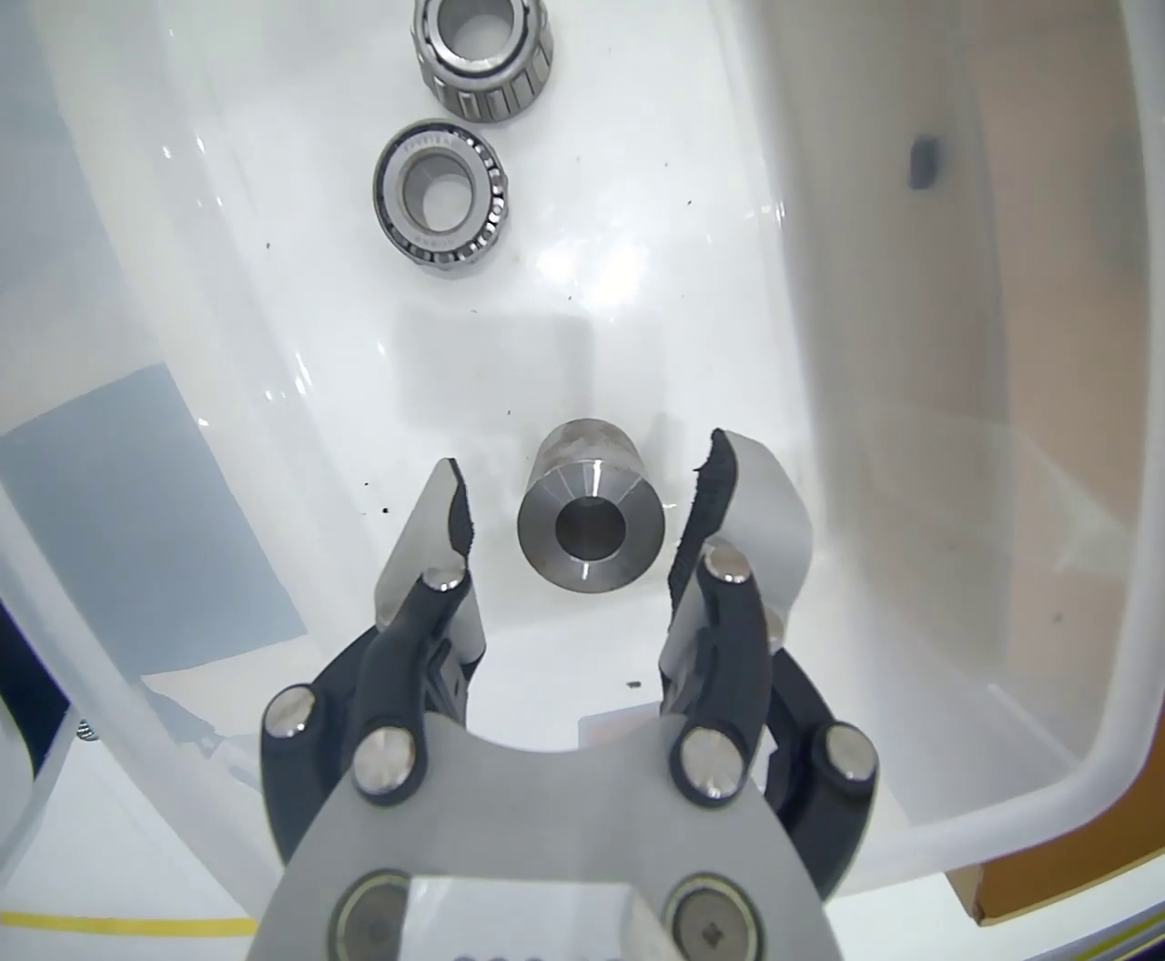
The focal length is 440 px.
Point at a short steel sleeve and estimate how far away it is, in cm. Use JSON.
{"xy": [591, 515], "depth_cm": 10.5}
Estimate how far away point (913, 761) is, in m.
0.16
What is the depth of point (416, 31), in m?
0.11
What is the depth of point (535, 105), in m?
0.12
